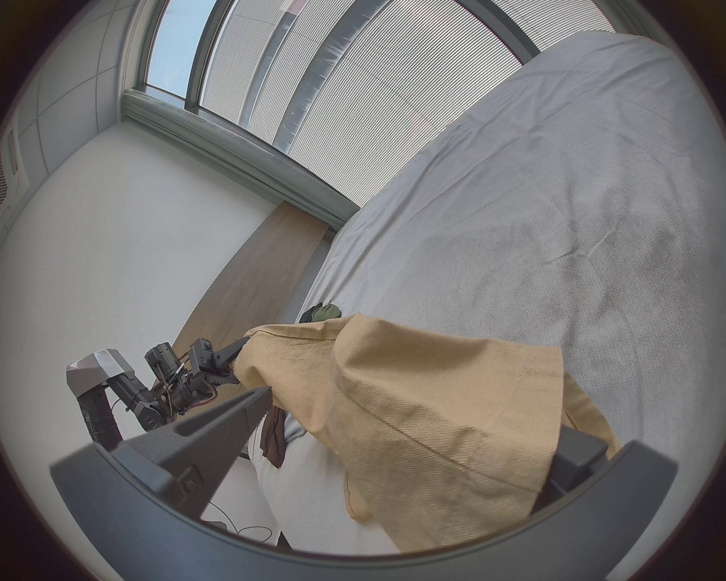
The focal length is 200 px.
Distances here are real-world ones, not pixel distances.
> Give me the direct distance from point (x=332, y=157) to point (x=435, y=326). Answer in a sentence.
It's about 50.1 inches.
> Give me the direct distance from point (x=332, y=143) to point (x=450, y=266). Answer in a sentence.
It's about 47.1 inches.
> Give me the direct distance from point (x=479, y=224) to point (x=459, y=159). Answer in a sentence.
It's about 11.8 inches.
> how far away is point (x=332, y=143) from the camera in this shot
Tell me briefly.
Close to 40.7 inches.
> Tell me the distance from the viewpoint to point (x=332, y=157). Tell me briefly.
About 43.4 inches.
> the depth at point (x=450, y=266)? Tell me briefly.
Roughly 10.8 inches from the viewpoint.
